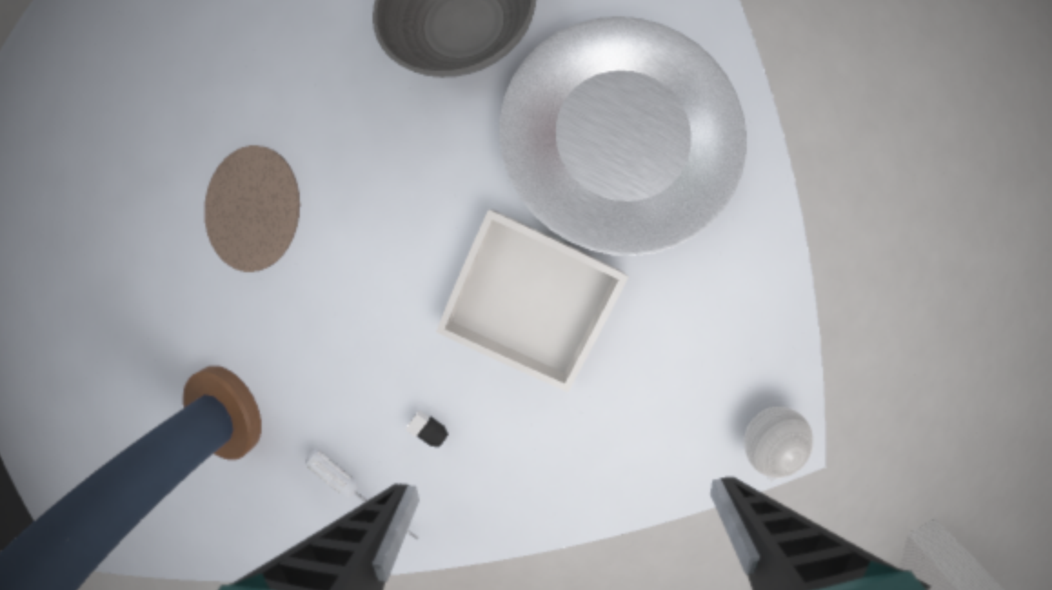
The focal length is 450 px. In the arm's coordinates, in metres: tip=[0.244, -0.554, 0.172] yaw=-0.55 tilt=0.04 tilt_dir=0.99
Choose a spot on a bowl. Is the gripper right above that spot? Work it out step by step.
Bowl: pixel (455, 6)
Spot straight below the gripper: (560, 289)
Gap right in the picture ≈ -0.070 m
Gap up in the picture ≈ 0.209 m
Picture right, in the arm's axes = (cos(yaw), sin(yaw)) = (cos(-0.55), sin(-0.55)) = (0.853, -0.523)
Picture up, in the arm's axes = (-sin(yaw), cos(yaw)) = (0.523, 0.853)
Move = gap right × picture right + gap up × picture up = -0.070 × (0.853, -0.523) + 0.209 × (0.523, 0.853) = (0.050, 0.215) m
New position = tip + move = (0.244, -0.554) + (0.050, 0.215) = (0.294, -0.339) m
Distance to move = √(0.050² + 0.215²) = 0.221 m
Lined up (within 0.02 m)? 0.221 ≥ 0.02, so no
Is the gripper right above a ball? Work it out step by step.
Ball: pixel (778, 442)
Spot straight below the gripper: (560, 289)
Gap right in the picture ≈ 0.157 m
Gap up in the picture ≈ -0.103 m
Picture right, in the arm's axes = (cos(yaw), sin(yaw)) = (cos(-0.55), sin(-0.55)) = (0.853, -0.523)
Picture up, in the arm's axes = (-sin(yaw), cos(yaw)) = (0.523, 0.853)
Move = gap right × picture right + gap up × picture up = 0.157 × (0.853, -0.523) + (-0.103) × (0.523, 0.853) = (0.080, -0.170) m
New position = tip + move = (0.244, -0.554) + (0.080, -0.170) = (0.324, -0.724) m
Distance to move = √(0.080² + (-0.170)²) = 0.188 m
Lined up (within 0.02 m)? 0.188 ≥ 0.02, so no
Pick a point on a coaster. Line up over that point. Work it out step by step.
Coaster: pixel (251, 207)
Spot straight below the gripper: (560, 289)
Gap right in the picture ≈ -0.242 m
Gap up in the picture ≈ 0.077 m
Picture right, in the arm's axes = (cos(yaw), sin(yaw)) = (cos(-0.55), sin(-0.55)) = (0.853, -0.523)
Picture up, in the arm's axes = (-sin(yaw), cos(yaw)) = (0.523, 0.853)
Move = gap right × picture right + gap up × picture up = -0.242 × (0.853, -0.523) + 0.077 × (0.523, 0.853) = (-0.166, 0.192) m
New position = tip + move = (0.244, -0.554) + (-0.166, 0.192) = (0.078, -0.362) m
Distance to move = √((-0.166)² + 0.192²) = 0.254 m
Already lined up (within 0.02 m)? 0.254 ≥ 0.02, so no
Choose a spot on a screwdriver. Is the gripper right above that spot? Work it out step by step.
Screwdriver: pixel (335, 476)
Spot straight below the gripper: (560, 289)
Gap right in the picture ≈ -0.194 m
Gap up in the picture ≈ -0.151 m
Picture right, in the arm's axes = (cos(yaw), sin(yaw)) = (cos(-0.55), sin(-0.55)) = (0.853, -0.523)
Picture up, in the arm's axes = (-sin(yaw), cos(yaw)) = (0.523, 0.853)
Move = gap right × picture right + gap up × picture up = -0.194 × (0.853, -0.523) + (-0.151) × (0.523, 0.853) = (-0.244, -0.027) m
New position = tip + move = (0.244, -0.554) + (-0.244, -0.027) = (0.000, -0.581) m
Distance to move = √((-0.244)² + (-0.027)²) = 0.245 m
Lined up (within 0.02 m)? 0.245 ≥ 0.02, so no
